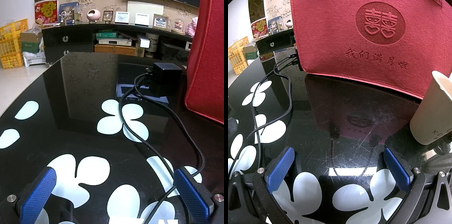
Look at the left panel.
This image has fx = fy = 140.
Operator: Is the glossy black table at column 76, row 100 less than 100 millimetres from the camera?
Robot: Nope.
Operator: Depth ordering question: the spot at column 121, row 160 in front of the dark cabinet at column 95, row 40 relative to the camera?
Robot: Yep.
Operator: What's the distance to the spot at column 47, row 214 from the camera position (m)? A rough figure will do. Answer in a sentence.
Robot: Measured from the camera, the spot at column 47, row 214 is 0.10 metres away.
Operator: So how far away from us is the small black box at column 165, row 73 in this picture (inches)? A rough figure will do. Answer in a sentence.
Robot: The distance from the camera to the small black box at column 165, row 73 is 12 inches.
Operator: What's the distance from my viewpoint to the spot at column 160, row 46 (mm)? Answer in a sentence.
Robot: Seen from the camera, the spot at column 160, row 46 lies at a depth of 1153 millimetres.
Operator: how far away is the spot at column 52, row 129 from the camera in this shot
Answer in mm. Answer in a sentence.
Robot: The depth of the spot at column 52, row 129 is 194 millimetres.
